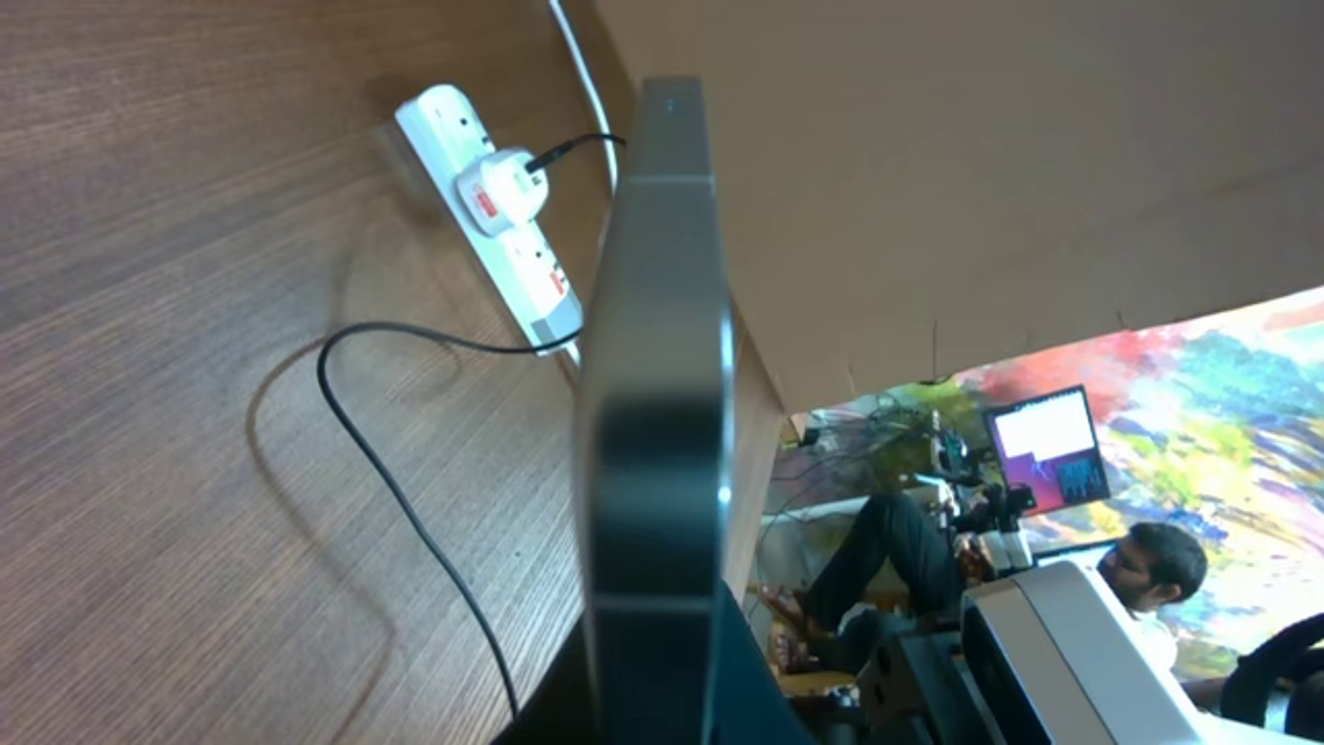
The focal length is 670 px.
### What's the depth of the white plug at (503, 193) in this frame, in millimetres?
About 452 millimetres

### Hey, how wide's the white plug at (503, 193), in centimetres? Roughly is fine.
About 6 centimetres

